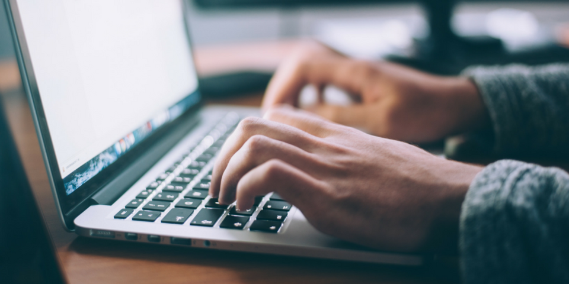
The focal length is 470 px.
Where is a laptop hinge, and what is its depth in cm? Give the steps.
Pixel: (143, 164)
Opposite edges: (93, 203), (198, 116)
Apparent size = sqrt((198 - 93)^2 + (203 - 116)^2) = 136 px
Physical size ≈ 10.7 cm
Depth = focal length * physical size / apparent size = 470 * 10.7 / 136 = 37.0 cm
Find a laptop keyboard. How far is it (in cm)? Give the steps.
Pixel: (195, 198)
Opposite edges: (140, 191), (290, 204)
Apparent size = sqrt((290 - 140)^2 + (204 - 191)^2) = 151 px
Physical size ≈ 9.9 cm
Depth = focal length * physical size / apparent size = 470 * 9.9 / 151 = 30.8 cm
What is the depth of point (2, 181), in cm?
30.0
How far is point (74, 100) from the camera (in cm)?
31.5
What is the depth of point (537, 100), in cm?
39.4
